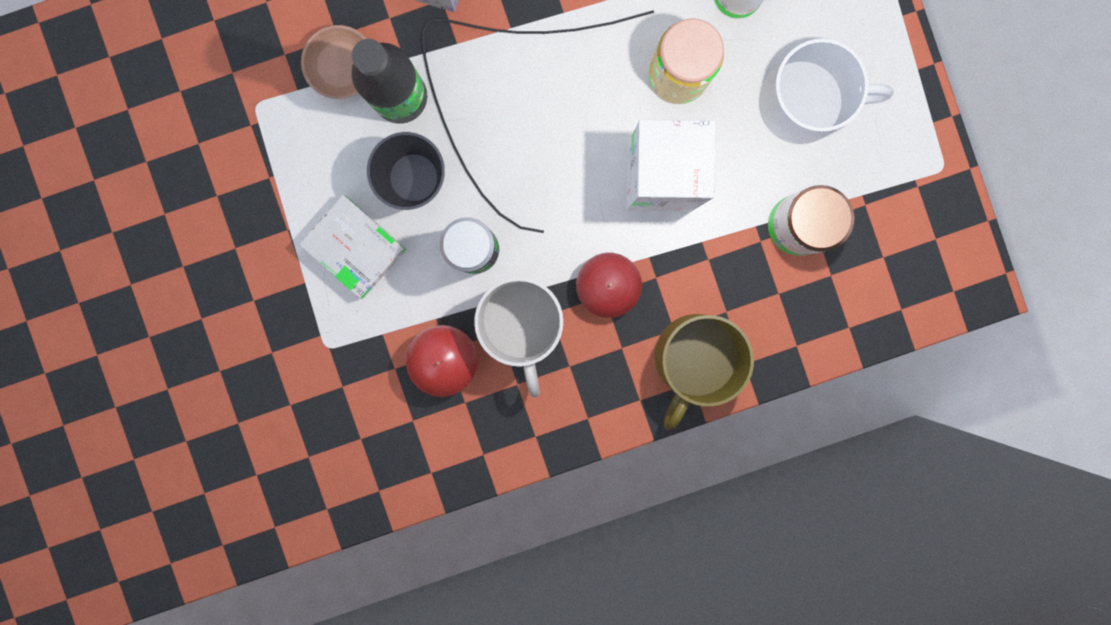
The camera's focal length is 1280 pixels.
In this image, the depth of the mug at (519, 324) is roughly 4 ft.
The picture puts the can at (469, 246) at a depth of 4 ft.
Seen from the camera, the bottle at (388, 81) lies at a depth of 4 ft.
